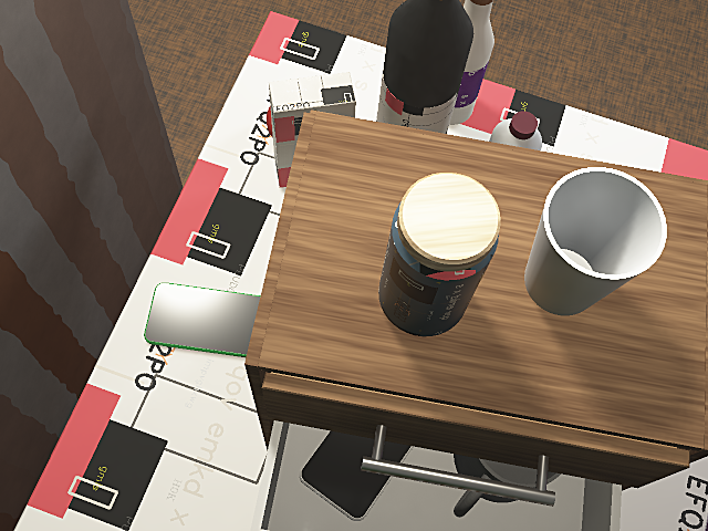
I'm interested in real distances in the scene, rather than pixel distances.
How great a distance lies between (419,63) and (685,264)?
348 millimetres

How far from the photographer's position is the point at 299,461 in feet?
2.603

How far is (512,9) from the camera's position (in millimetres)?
2091

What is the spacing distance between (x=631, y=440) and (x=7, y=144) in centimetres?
84.7

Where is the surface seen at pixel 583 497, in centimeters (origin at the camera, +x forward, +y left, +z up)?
(79.3, -21.7, -21.9)

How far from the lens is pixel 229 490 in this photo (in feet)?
2.969

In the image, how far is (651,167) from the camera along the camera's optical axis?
1086 mm

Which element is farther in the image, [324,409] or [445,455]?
[445,455]

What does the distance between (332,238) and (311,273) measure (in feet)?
0.107

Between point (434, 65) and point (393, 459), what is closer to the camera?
point (393, 459)

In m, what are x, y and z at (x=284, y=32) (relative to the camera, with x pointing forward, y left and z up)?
(1.141, 0.094, 0.316)

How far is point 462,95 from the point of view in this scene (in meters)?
1.036

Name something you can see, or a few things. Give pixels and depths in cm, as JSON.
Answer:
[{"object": "jar", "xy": [437, 252], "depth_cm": 48.4}, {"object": "cup", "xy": [593, 237], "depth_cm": 60.8}, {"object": "phone", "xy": [201, 319], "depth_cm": 96.9}]

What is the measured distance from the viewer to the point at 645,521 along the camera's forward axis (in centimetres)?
91.3

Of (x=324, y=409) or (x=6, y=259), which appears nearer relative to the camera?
(x=324, y=409)

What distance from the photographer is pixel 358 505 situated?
77.3 cm

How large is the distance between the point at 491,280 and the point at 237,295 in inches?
16.95

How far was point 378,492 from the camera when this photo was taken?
778 millimetres
